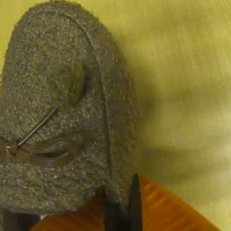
The real-world distance between the point at column 224, row 196 and the point at column 208, row 118 is approximately 9.0 cm.
From the viewpoint of this photo, the point at column 180, row 157 is 24.3 cm away.
The point at column 224, row 196 lies at roughly 22.5 cm from the camera.
The distance from the camera to the point at column 151, row 96 is 25.6 cm.
The estimated depth of the point at column 196, row 220 from the camera is 9.9 cm.
Measured in 3D, the distance from the point at column 180, row 157 to the point at column 151, row 96 is 7.5 cm.
